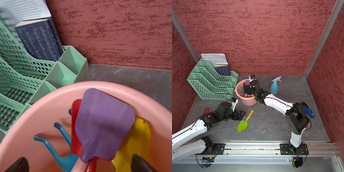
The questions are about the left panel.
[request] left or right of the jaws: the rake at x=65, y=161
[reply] left
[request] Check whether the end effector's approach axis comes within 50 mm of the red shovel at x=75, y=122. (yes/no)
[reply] yes
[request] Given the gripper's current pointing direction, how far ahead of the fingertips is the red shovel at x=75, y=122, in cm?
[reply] 8.5 cm
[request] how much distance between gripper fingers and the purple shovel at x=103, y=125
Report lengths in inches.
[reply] 3.0 in
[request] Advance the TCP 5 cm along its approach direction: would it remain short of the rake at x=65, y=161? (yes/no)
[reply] yes
